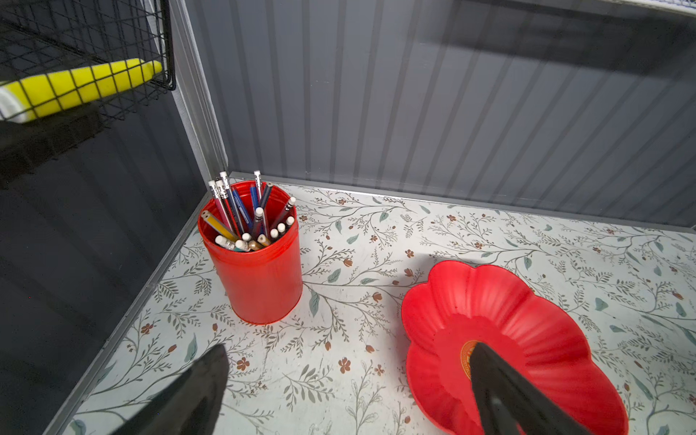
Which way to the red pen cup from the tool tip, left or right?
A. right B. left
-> B. left
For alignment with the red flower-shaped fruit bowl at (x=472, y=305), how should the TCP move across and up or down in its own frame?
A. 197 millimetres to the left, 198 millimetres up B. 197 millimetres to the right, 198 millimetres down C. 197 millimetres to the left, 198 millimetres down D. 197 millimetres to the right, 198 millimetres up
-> B. 197 millimetres to the right, 198 millimetres down
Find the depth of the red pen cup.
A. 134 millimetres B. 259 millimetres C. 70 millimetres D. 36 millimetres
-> B. 259 millimetres
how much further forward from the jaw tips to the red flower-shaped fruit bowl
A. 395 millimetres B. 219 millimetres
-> B. 219 millimetres
